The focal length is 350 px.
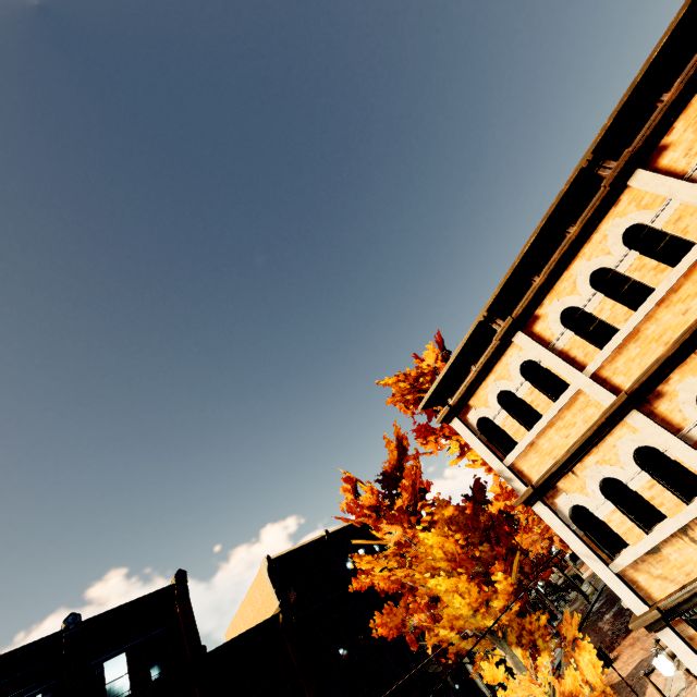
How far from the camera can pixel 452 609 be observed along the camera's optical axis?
8469mm

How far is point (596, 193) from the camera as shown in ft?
24.9

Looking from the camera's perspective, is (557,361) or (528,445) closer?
(557,361)

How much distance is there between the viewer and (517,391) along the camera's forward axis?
29.0ft

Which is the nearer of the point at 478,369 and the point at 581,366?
the point at 581,366

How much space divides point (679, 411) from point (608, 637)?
21404mm

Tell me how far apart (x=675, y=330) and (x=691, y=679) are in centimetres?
1299

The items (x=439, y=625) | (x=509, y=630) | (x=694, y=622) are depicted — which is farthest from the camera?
(x=509, y=630)

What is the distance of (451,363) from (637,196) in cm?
536

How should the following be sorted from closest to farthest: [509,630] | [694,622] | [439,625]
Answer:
[694,622]
[439,625]
[509,630]

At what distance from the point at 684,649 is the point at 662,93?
34.7 feet

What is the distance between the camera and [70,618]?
17141 mm

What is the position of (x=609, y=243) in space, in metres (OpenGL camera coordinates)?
(5.55, 2.24, -7.42)

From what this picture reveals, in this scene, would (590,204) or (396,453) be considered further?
(396,453)

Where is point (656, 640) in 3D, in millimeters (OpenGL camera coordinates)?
(11249, -10691, -12742)

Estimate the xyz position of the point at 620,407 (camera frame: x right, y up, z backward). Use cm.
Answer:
(556, -121, -713)

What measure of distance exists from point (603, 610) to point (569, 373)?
1055 inches

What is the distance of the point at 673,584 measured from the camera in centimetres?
670

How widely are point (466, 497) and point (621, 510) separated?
13.4 feet

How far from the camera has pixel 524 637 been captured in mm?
9219

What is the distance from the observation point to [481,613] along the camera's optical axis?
8461mm

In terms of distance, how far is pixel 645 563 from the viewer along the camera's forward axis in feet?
23.0

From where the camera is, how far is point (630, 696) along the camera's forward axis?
13320mm
